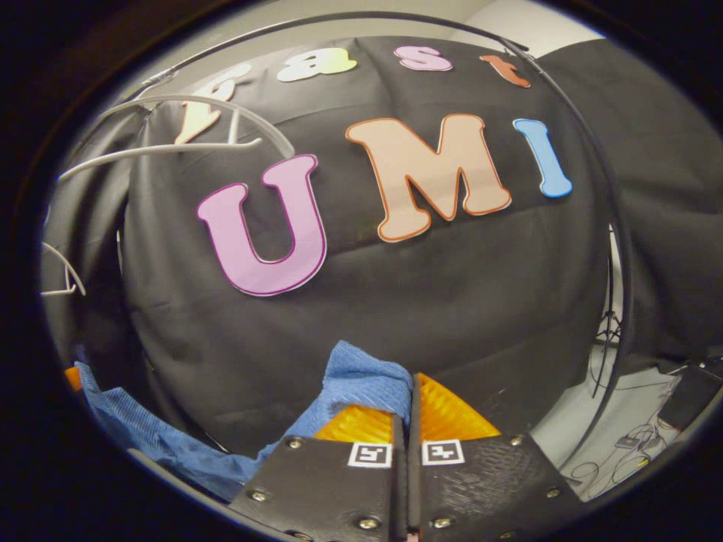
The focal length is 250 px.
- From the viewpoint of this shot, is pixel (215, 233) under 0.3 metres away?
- nope
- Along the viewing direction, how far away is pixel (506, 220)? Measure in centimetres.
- 48 centimetres
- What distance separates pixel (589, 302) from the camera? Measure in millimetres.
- 530 millimetres
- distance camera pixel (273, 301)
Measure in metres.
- 0.47 metres
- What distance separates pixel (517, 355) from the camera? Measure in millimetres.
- 484 millimetres
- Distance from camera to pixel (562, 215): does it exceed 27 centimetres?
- yep
